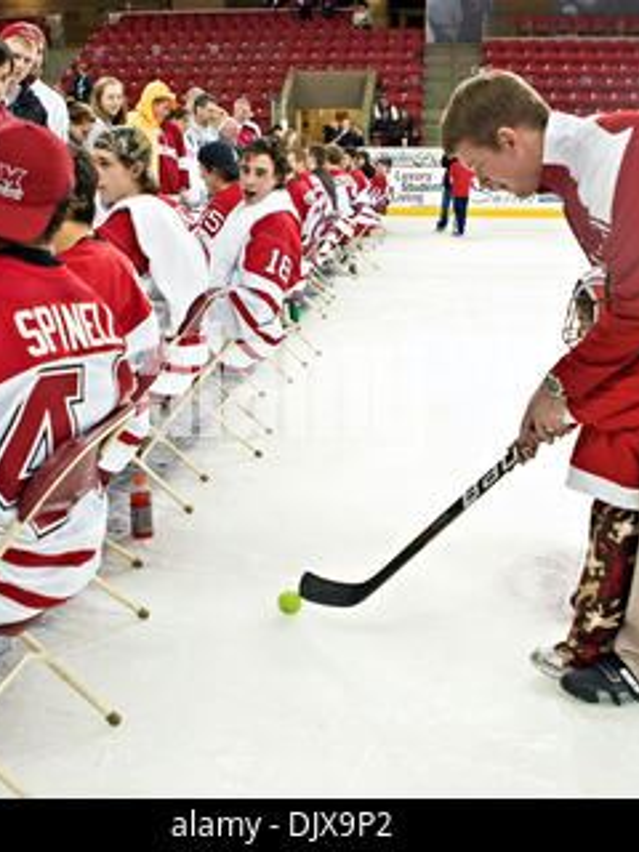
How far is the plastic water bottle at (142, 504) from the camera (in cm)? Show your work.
Edge pixels: (140, 476), (142, 539)
Physical span ≈ 18.5 cm
Span in the image = √((142 − 140)² + (539 − 476)²) = 63 px
Focal length ≈ 1000 px
Depth = focal length × physical span ÷ span in the image = 1000 × 18.5 ÷ 63 = 293.7 cm
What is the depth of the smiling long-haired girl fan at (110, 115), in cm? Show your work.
Edge pixels: (99, 78), (97, 138)
Physical span ≈ 31.9 cm
Span in the image = √((99 − 97)² + (138 − 78)²) = 60 px
Depth = focal length × physical span ÷ span in the image = 1000 × 31.9 ÷ 60 = 531.7 cm
